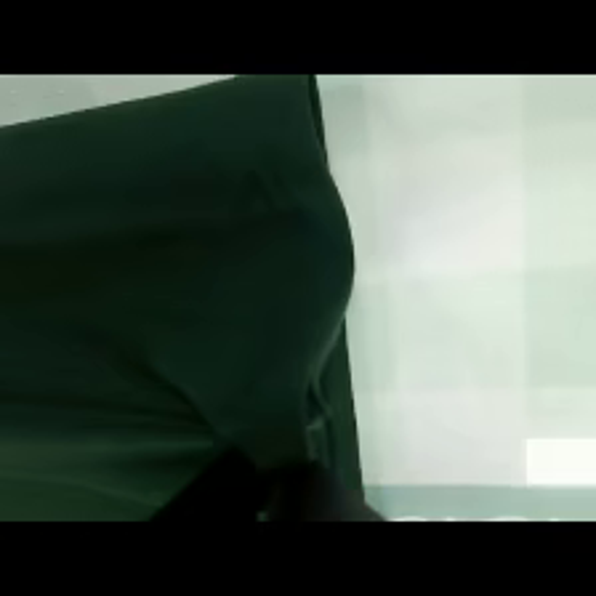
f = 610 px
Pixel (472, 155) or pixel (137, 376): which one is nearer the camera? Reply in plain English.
Going with pixel (472, 155).
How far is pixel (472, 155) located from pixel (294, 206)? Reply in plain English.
It comes to 5.5 centimeters.
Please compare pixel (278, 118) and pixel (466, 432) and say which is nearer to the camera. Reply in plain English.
Pixel (278, 118) sits closer.
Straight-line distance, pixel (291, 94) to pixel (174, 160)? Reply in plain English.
Estimated: 4.3 centimeters.
